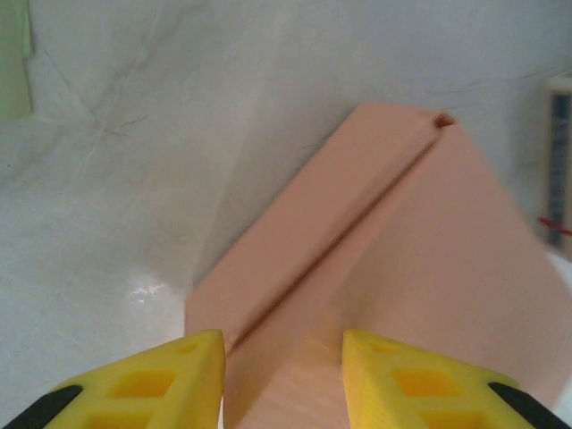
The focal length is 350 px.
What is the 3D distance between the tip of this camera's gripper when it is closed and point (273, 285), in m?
0.02

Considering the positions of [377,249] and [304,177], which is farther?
[304,177]

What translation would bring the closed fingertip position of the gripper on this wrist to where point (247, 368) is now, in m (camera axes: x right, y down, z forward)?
(-0.009, 0.004, -0.003)

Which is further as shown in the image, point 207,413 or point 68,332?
point 68,332

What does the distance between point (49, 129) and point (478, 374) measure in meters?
0.12

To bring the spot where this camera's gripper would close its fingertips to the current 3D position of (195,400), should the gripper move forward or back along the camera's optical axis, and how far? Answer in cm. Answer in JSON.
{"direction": "back", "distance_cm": 2.8}

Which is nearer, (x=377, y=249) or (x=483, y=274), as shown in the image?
(x=377, y=249)

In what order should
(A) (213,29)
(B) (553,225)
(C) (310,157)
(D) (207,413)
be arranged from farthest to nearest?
1. (B) (553,225)
2. (C) (310,157)
3. (A) (213,29)
4. (D) (207,413)

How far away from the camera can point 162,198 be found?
12.1cm

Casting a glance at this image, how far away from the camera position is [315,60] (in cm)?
11.6

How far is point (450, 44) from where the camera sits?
126 mm

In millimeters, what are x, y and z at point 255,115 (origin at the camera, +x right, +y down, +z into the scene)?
(-9, -34, 118)

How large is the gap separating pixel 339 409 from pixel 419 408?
4.4 centimetres

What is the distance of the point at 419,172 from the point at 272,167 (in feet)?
0.17

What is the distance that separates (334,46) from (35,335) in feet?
0.49

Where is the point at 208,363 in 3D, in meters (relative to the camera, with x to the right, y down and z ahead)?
(-0.016, 0.032, 0.075)

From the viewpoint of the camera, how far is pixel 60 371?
0.14m

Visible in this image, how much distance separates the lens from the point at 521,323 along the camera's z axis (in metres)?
0.13

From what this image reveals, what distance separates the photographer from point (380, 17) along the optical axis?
0.12 meters

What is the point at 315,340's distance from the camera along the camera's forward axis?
87 millimetres

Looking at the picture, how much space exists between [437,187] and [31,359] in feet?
0.51

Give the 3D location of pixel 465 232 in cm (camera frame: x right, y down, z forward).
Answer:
(5.4, 0.5, 10.1)

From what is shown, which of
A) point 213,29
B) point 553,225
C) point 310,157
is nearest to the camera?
point 213,29

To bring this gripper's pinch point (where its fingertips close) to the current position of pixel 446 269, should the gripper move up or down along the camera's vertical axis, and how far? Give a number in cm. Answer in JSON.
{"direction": "up", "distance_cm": 1.9}

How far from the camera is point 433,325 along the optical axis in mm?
106

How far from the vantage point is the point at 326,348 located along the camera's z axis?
0.09 meters

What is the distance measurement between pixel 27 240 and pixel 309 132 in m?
0.10
